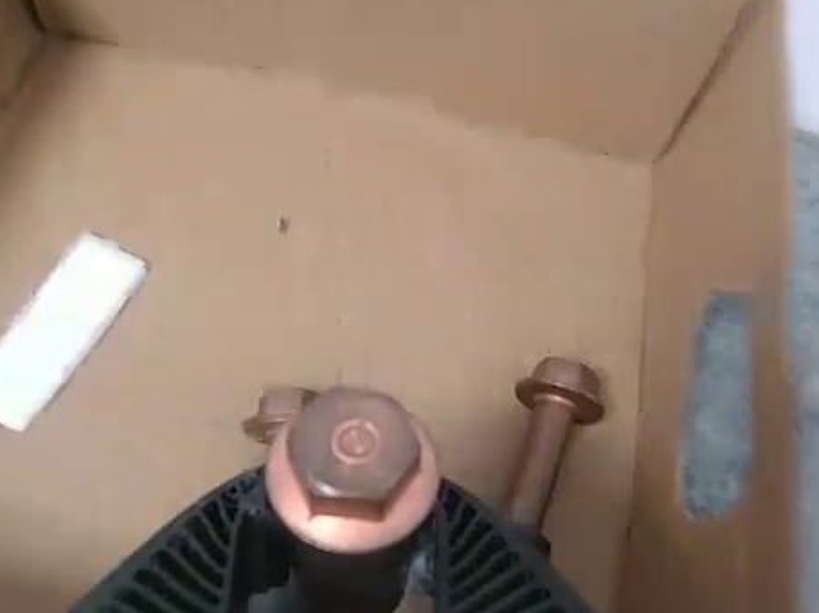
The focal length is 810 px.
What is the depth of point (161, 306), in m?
0.203
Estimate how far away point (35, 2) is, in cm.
22.4
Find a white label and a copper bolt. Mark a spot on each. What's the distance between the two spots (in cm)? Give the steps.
White label: pixel (54, 329), depth ≈ 19.6 cm
Copper bolt: pixel (348, 461), depth ≈ 10.5 cm
Difference across the image ≈ 7.8 cm
Depth difference = 19.6 − 10.5 = 9.1 cm
Distance = √(difference across the image² + depth difference²) = √(7.8² + 9.1²) = 12.0 cm
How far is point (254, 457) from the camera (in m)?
0.190
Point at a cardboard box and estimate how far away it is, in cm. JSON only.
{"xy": [341, 193], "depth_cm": 22.4}
